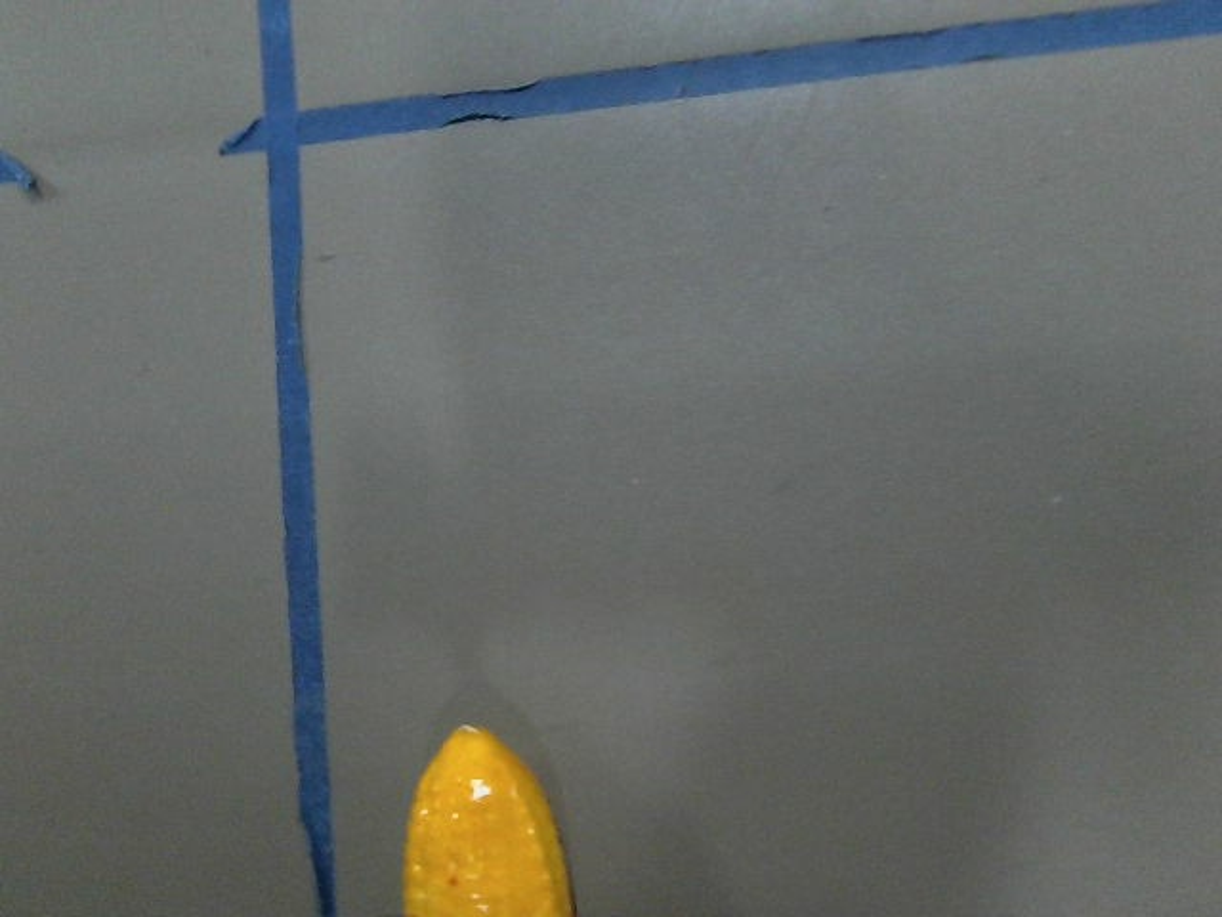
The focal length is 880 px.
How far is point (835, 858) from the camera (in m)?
0.224
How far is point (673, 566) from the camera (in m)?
0.231
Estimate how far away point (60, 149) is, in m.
0.258
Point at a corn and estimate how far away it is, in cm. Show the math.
Position in the image: (482, 858)
Edges: (409, 821), (552, 821)
Apparent size = 552 - 409 = 143 px
Actual size ≈ 3.4 cm
Depth = focal length · actual size / apparent size = 880 · 3.4 / 143 = 20.9 cm
